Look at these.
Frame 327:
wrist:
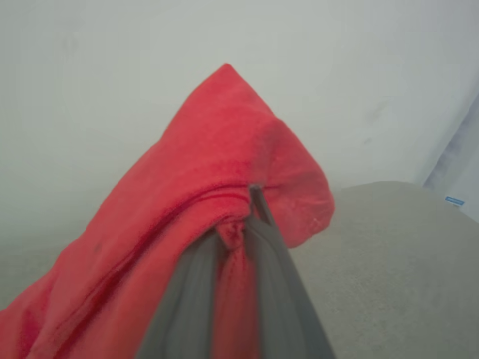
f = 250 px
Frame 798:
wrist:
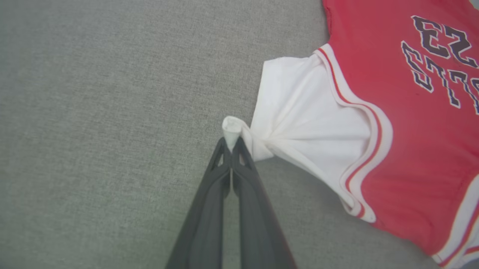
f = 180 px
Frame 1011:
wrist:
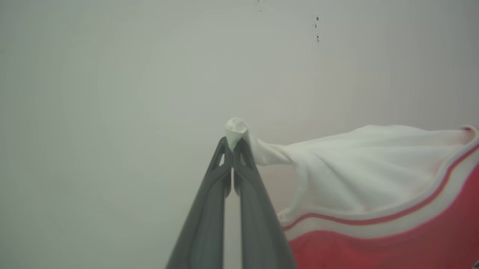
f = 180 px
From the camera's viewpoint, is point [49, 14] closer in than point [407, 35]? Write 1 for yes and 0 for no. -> 1
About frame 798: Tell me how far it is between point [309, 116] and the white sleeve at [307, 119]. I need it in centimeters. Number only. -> 0.3
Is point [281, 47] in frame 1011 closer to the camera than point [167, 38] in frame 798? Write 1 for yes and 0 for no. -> 0
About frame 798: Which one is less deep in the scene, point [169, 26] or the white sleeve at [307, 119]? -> white sleeve at [307, 119]
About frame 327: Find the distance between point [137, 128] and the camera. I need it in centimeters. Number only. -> 46.0
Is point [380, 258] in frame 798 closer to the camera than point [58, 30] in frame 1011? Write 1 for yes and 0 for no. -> 1
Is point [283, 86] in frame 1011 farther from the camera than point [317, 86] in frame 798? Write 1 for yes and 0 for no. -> 1
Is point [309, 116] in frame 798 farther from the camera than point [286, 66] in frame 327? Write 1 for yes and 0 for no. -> 0
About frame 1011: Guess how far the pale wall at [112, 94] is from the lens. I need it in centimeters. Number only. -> 39.0
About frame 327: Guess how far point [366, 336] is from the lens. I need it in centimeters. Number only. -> 27.2
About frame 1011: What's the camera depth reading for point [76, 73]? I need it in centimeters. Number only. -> 37.3
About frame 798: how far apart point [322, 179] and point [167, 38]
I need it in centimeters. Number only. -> 17.9
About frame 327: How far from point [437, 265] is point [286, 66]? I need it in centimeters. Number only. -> 45.6
